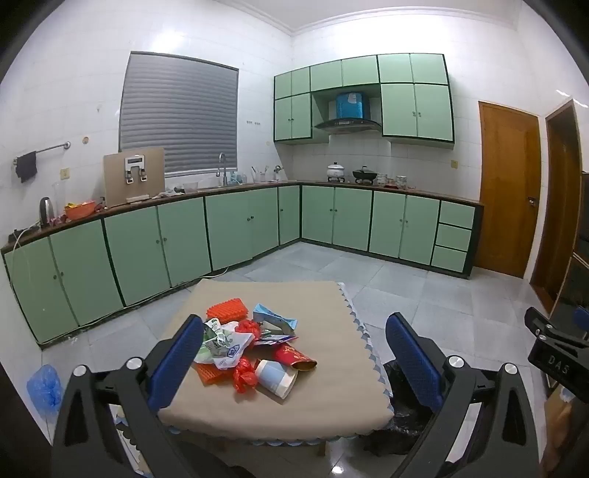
If you measured from the camera, would the spot at pixel (168, 372) or the spot at pixel (278, 260) be closer? Answer: the spot at pixel (168, 372)
If you measured from the camera, would the spot at pixel (251, 356) or the spot at pixel (331, 263) be closer? Answer: the spot at pixel (251, 356)
Along the viewing direction, how far away is the spot at pixel (395, 243)? Roughly is fine. Answer: 2.1 m
How far away does the spot at pixel (394, 242) sit from the point where this was shot? Roughly is fine. Answer: 2.2 m
What is the distance between the spot at pixel (168, 372) and the spot at pixel (239, 243), measured point to point? Roughly is fine. Answer: 2.1 m
Tell me how far into the scene the spot at pixel (239, 243) sits, measured from the camera. Roughly is fine. Answer: 2.1 m
How far are the spot at pixel (278, 260) and the spot at pixel (395, 243) from each other? Roughly is fine. Answer: 1.2 m
